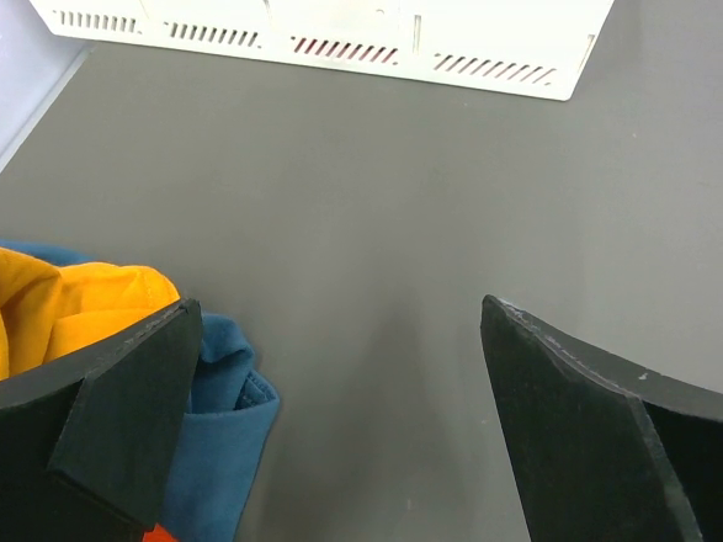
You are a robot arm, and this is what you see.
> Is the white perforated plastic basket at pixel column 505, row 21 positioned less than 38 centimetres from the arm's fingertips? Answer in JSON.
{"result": true}
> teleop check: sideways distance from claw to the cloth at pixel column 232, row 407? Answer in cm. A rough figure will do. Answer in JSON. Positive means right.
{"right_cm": -4}
